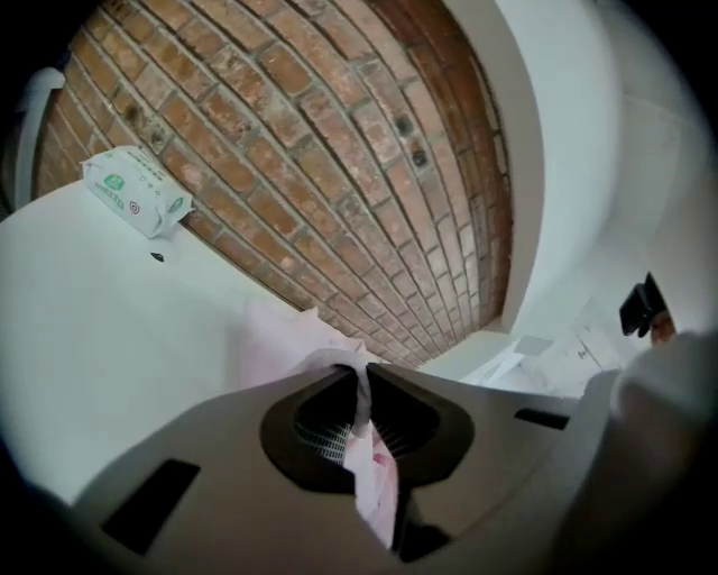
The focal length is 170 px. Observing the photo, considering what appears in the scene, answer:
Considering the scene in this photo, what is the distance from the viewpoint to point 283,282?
369mm

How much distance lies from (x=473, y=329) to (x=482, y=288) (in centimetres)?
42.4

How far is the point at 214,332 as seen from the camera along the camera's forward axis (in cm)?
19.5

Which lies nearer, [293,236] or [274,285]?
[293,236]

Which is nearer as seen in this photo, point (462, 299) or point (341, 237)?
point (341, 237)

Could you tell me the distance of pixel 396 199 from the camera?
12.54 inches

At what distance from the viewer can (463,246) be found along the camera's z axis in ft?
1.473

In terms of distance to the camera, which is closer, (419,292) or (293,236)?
(293,236)

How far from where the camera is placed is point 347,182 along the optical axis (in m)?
0.277

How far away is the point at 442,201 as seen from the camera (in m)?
0.344

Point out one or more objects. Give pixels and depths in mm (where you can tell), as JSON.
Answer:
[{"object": "tissue pack", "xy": [135, 190]}, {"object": "brick wall", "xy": [336, 147], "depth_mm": 235}]

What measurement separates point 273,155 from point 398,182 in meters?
0.230

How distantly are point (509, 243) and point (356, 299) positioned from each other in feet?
1.981

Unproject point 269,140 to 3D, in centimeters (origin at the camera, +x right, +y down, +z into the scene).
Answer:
(-14.1, -22.3, 20.0)

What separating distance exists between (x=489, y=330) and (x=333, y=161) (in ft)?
3.926

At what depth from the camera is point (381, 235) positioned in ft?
1.188

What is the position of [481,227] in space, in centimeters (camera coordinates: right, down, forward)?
(35.7, -16.3, 42.0)

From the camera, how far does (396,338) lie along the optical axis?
674 millimetres
